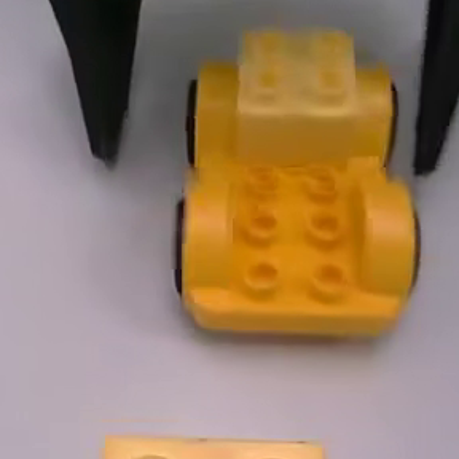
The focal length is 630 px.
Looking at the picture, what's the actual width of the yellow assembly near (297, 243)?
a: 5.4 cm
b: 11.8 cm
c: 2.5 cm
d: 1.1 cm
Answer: a
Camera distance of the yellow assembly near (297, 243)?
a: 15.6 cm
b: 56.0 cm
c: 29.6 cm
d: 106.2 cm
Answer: a
